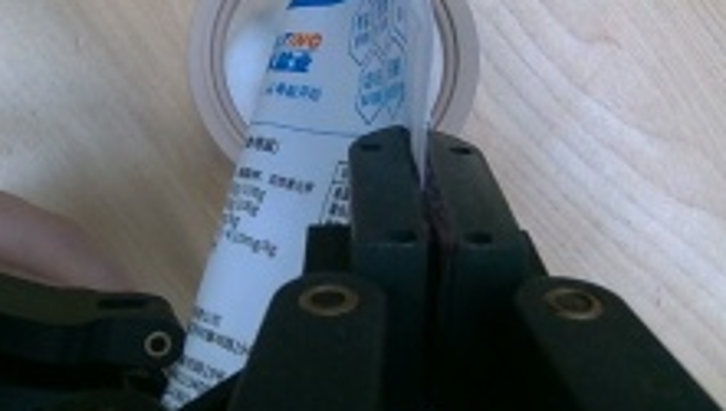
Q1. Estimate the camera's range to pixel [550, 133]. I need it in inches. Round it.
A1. Around 12 inches.

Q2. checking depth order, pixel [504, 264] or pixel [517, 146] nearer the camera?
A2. Pixel [504, 264] is closer.

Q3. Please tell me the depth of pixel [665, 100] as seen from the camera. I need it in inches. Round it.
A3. I'd estimate 12 inches.

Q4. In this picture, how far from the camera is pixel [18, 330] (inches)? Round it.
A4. 5 inches or so.

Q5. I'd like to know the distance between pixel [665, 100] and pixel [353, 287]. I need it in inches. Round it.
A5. roughly 10 inches

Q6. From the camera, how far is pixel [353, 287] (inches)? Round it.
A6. 3 inches, roughly.

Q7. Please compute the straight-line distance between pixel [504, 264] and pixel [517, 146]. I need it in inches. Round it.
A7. About 9 inches, straight-line.

